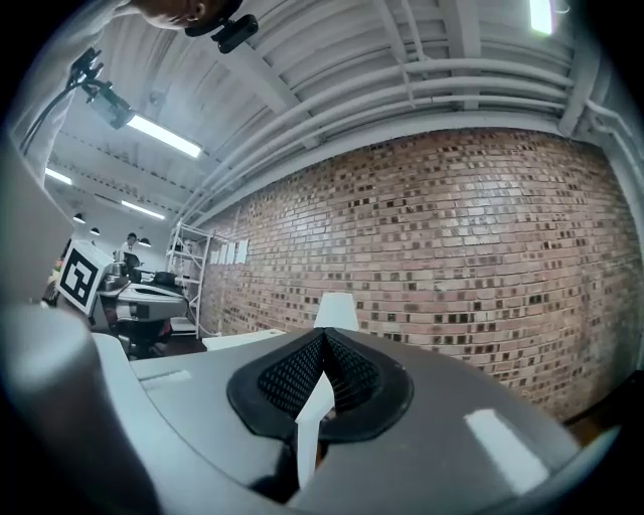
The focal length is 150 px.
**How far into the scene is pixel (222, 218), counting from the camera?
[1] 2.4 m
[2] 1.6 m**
1

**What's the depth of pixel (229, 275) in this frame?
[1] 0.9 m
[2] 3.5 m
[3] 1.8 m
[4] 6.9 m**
3

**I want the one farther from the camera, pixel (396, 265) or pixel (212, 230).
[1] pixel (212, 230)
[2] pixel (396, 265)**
1

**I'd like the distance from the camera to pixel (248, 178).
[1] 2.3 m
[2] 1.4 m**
1

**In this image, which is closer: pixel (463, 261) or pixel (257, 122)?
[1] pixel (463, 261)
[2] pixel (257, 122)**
1

